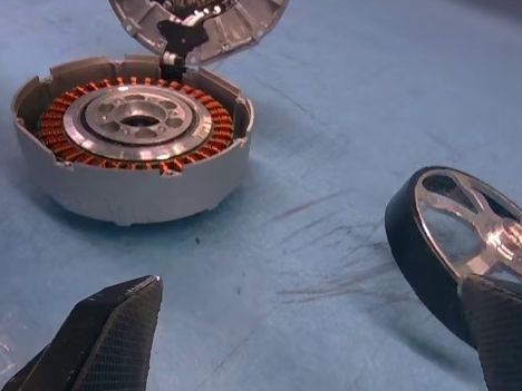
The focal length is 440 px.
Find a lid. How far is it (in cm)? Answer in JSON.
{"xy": [238, 6], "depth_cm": 20.5}
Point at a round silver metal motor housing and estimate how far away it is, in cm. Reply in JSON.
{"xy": [126, 197], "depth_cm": 16.7}
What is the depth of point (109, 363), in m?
0.074
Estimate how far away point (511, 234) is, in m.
0.169
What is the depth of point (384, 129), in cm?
27.2
